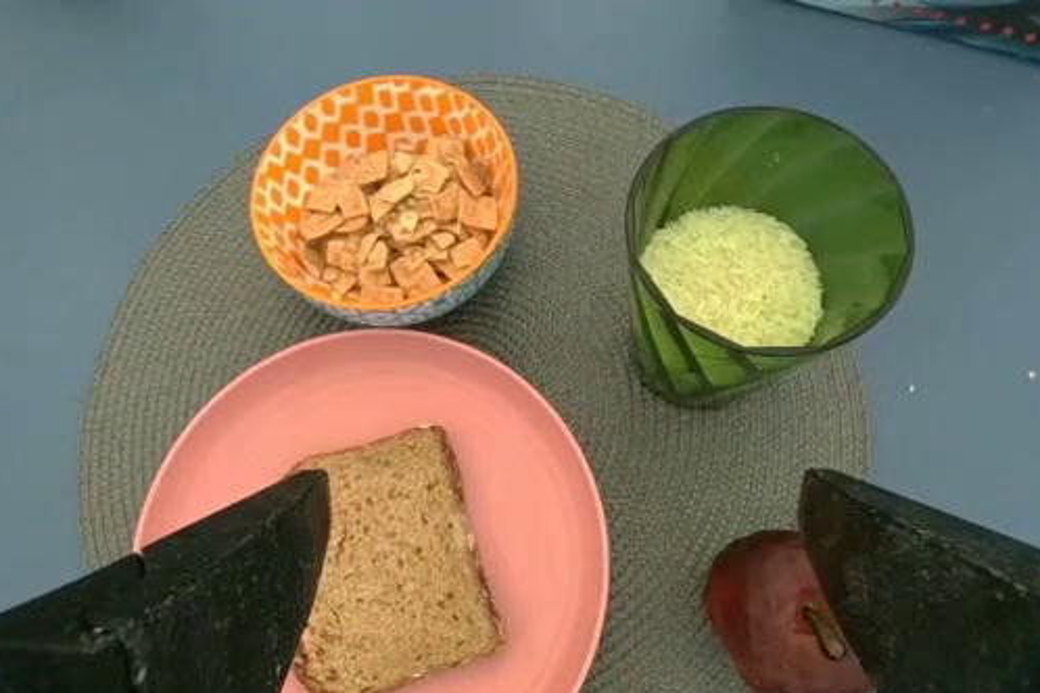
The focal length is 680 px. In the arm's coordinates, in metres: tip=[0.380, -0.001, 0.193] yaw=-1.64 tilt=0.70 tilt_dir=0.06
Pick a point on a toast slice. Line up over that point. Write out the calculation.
Toast slice: pixel (404, 623)
Spot straight below the gripper: (567, 567)
Error right in the picture ≈ -0.067 m
Error up in the picture ≈ -0.023 m
Picture right, in the arm's axes = (cos(yaw), sin(yaw)) = (cos(-1.64), sin(-1.64)) = (-0.069, -0.998)
Picture up, in the arm's axes = (-sin(yaw), cos(yaw)) = (0.998, -0.069)
Move = error right × picture right + error up × picture up = -0.067 × (-0.069, -0.998) + (-0.023) × (0.998, -0.069) = (-0.018, 0.068) m
Goal = tip + move = (0.380, -0.001) + (-0.018, 0.068) = (0.362, 0.067) m
Length of the move = √((-0.018)² + 0.068²) = 0.070 m
Lined up already (within 0.02 m)? 0.070 ≥ 0.02, so no
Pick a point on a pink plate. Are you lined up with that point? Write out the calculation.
Pink plate: pixel (358, 385)
Spot straight below the gripper: (567, 567)
Error right in the picture ≈ -0.094 m
Error up in the picture ≈ 0.081 m
Picture right, in the arm's axes = (cos(yaw), sin(yaw)) = (cos(-1.64), sin(-1.64)) = (-0.069, -0.998)
Picture up, in the arm's axes = (-sin(yaw), cos(yaw)) = (0.998, -0.069)
Move = error right × picture right + error up × picture up = -0.094 × (-0.069, -0.998) + 0.081 × (0.998, -0.069) = (0.087, 0.088) m
Goal = tip + move = (0.380, -0.001) + (0.087, 0.088) = (0.467, 0.087) m
Length of the move = √(0.087² + 0.088²) = 0.124 m
Lined up (within 0.02 m)? 0.124 ≥ 0.02, so no
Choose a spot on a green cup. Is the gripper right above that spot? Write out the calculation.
Green cup: pixel (767, 159)
Spot straight below the gripper: (567, 567)
Error right in the picture ≈ 0.077 m
Error up in the picture ≈ 0.138 m
Picture right, in the arm's axes = (cos(yaw), sin(yaw)) = (cos(-1.64), sin(-1.64)) = (-0.069, -0.998)
Picture up, in the arm's axes = (-sin(yaw), cos(yaw)) = (0.998, -0.069)
Move = error right × picture right + error up × picture up = 0.077 × (-0.069, -0.998) + 0.138 × (0.998, -0.069) = (0.132, -0.086) m
Goal = tip + move = (0.380, -0.001) + (0.132, -0.086) = (0.512, -0.087) m
Length of the move = √(0.132² + (-0.086)²) = 0.158 m
Lined up (within 0.02 m)? 0.158 ≥ 0.02, so no
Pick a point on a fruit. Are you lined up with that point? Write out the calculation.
Fruit: pixel (775, 627)
Spot straight below the gripper: (567, 567)
Error right in the picture ≈ 0.067 m
Error up in the picture ≈ -0.021 m
Picture right, in the arm's axes = (cos(yaw), sin(yaw)) = (cos(-1.64), sin(-1.64)) = (-0.069, -0.998)
Picture up, in the arm's axes = (-sin(yaw), cos(yaw)) = (0.998, -0.069)
Move = error right × picture right + error up × picture up = 0.067 × (-0.069, -0.998) + (-0.021) × (0.998, -0.069) = (-0.026, -0.065) m
Goal = tip + move = (0.380, -0.001) + (-0.026, -0.065) = (0.354, -0.066) m
Length of the move = √((-0.026)² + (-0.065)²) = 0.070 m
Lined up (within 0.02 m)? 0.070 ≥ 0.02, so no
